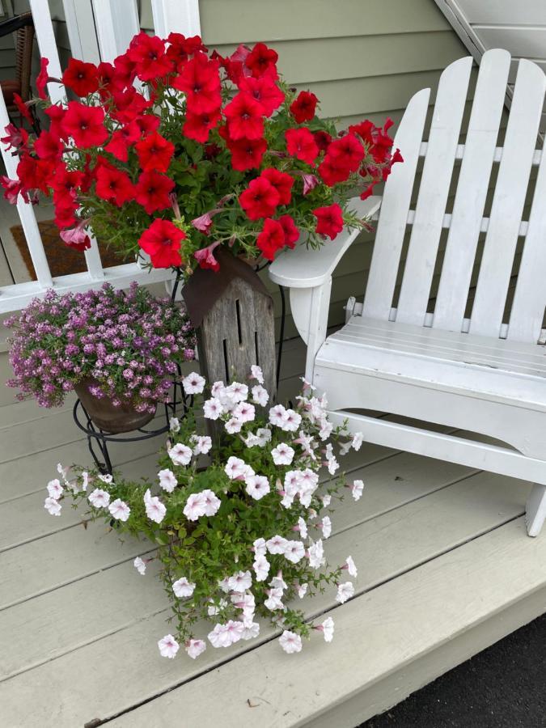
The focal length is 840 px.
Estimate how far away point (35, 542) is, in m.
2.007
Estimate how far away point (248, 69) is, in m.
1.768
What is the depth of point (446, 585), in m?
1.908
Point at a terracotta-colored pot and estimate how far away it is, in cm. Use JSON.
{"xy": [111, 412], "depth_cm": 189.1}
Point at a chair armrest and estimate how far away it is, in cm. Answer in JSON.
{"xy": [322, 258], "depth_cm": 194.7}
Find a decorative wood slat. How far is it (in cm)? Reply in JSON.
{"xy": [471, 190], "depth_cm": 225.2}
